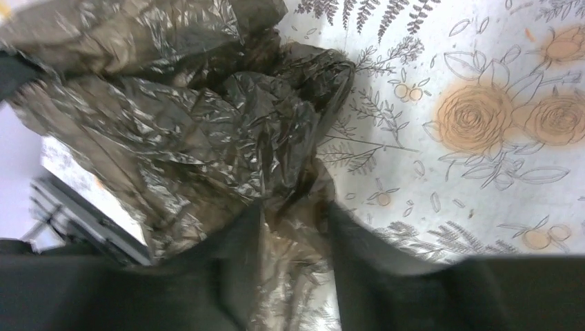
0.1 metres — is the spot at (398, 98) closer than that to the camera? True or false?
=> false
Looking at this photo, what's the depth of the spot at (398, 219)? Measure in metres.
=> I'd say 0.211 metres.
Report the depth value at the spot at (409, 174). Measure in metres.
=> Roughly 0.205 metres from the viewpoint.
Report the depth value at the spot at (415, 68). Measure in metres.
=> The depth is 0.200 metres.
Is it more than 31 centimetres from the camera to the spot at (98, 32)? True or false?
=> false
